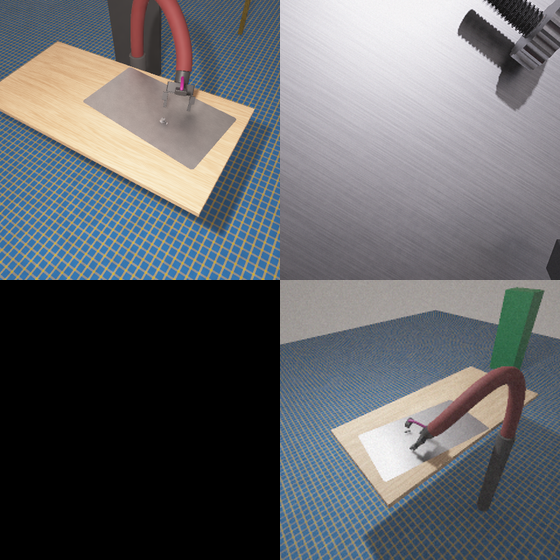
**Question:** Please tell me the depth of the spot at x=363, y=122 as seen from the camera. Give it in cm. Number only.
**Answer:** 12.5

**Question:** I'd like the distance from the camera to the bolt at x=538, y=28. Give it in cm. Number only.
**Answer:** 12.2

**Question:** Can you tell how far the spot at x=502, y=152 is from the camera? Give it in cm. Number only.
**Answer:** 13.4

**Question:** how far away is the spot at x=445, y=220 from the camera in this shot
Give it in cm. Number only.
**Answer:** 12.8

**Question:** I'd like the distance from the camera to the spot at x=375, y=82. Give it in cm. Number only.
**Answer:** 12.7

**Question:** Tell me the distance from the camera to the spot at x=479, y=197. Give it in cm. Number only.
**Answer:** 13.1

